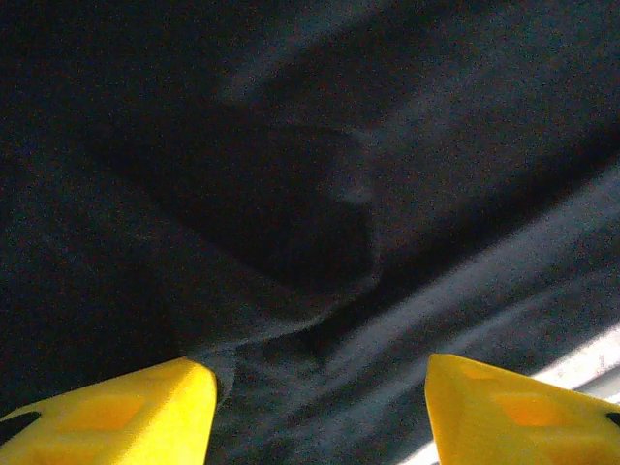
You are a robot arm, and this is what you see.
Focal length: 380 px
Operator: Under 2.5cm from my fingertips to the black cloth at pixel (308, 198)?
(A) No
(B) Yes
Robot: (A) No
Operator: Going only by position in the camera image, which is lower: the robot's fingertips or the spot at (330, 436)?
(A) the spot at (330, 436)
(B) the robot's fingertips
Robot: (A) the spot at (330, 436)
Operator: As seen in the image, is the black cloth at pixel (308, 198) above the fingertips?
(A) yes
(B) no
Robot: (A) yes
